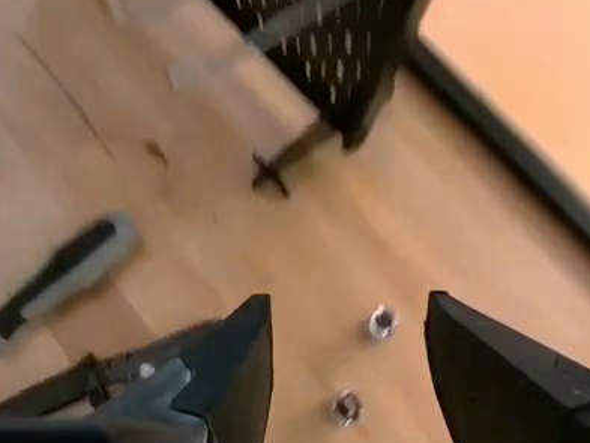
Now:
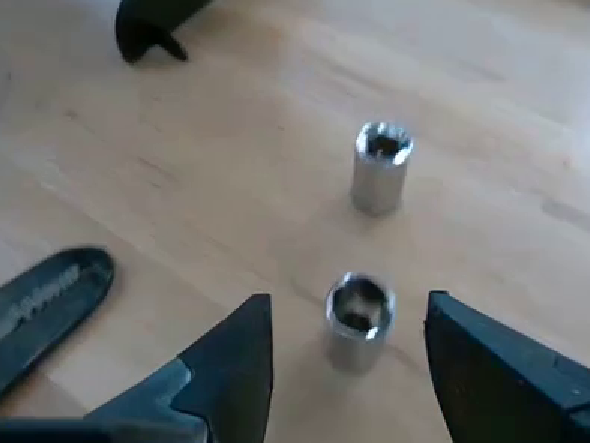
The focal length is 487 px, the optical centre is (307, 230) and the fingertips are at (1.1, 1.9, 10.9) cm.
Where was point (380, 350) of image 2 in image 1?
[351, 426]
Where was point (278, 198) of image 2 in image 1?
[320, 313]
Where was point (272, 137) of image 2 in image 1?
[325, 271]
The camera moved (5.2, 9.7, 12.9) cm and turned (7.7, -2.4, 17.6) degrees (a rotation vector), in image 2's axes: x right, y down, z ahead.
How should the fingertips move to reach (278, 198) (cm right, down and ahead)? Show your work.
Match in image 1: (320, 313)
Lens distortion: small
Corrected for the turn = (320, 313) rotated by (-7.7, 2.4, -17.6) degrees = (376, 370)
Shift in y = 370 - 198 = 172 px
Pixels from centre = 370 - 230 = 140 px
Depth = (focal length × move down - pixels from centre × move ahead) / shift = (487 × 9.7 - 140 × 12.9) / 172 = (4723.9 - 1806) / 172 = 2917.9 / 172 = 17.0 cm
Right of the camera = (x - centre x) × depth / focal length = (278 - 307) × 17.0 / 487 = -1.0 cm
Down from the camera = (y - centre y) × depth / focal length = (198 - 230) × 17.0 / 487 = -1.1 cm
Offset = (right, down, depth) - fingertips = (-1.0, -1.1, 17.0) - (1.1, 1.9, 10.9) = (-2.1, -3.0, 6.1) cm
Between the fingers? no
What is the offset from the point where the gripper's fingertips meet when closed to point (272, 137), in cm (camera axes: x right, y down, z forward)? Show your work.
Match in image 1: (325, 271)
Lens distortion: small
Corrected for the turn = (325, 271) rotated by (-7.7, 2.4, -17.6) degrees = (368, 326)
Shift in y = 326 - 137 = 189 px
Pixels from centre = 326 - 230 = 96 px
Depth = (focal length × move down - pixels from centre × move ahead) / shift = (487 × 9.7 - 96 × 12.9) / 189 = (4723.9 - 1238.4) / 189 = 3485.5 / 189 = 18.4 cm
Right of the camera = (x - centre x) × depth / focal length = (272 - 307) × 18.4 / 487 = -1.3 cm
Down from the camera = (y - centre y) × depth / focal length = (137 - 230) × 18.4 / 487 = -3.5 cm
Offset = (right, down, depth) - fingertips = (-1.3, -3.5, 18.4) - (1.1, 1.9, 10.9) = (-2.4, -5.4, 7.5) cm
Between the fingers? no
